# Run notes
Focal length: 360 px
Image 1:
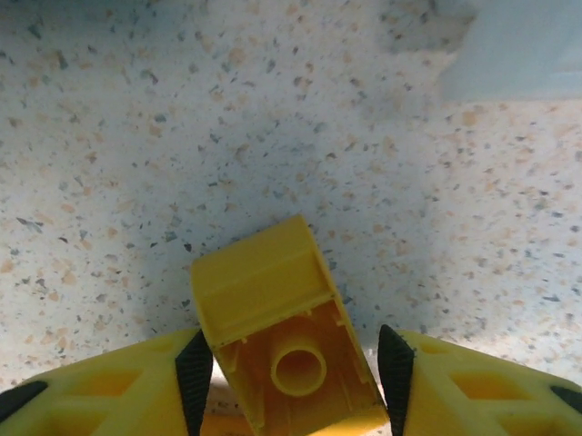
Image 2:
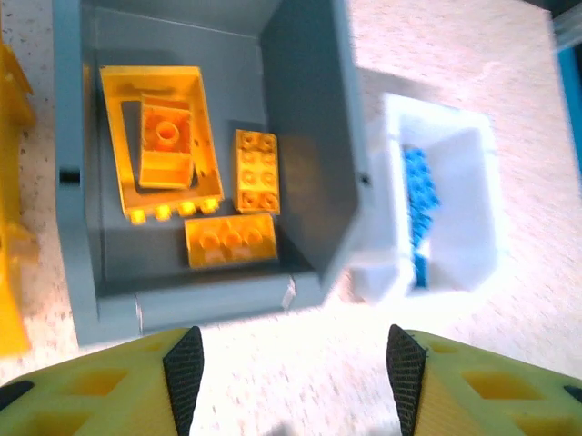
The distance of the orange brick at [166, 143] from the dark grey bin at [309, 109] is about 9.7 centimetres.
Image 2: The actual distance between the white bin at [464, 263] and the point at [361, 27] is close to 26.6 centimetres.
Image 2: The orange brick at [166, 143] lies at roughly 22.7 centimetres from the camera.
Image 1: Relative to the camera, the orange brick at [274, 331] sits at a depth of 8.5 centimetres.
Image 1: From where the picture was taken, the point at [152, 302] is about 10.0 centimetres away.
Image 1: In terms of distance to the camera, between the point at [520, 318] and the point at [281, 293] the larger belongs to the point at [520, 318].
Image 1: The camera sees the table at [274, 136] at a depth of 9.6 centimetres.
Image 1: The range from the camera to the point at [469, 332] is 10.9 centimetres.
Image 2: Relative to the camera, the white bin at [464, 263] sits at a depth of 32.9 centimetres.
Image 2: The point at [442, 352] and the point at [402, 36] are 41.6 centimetres apart.
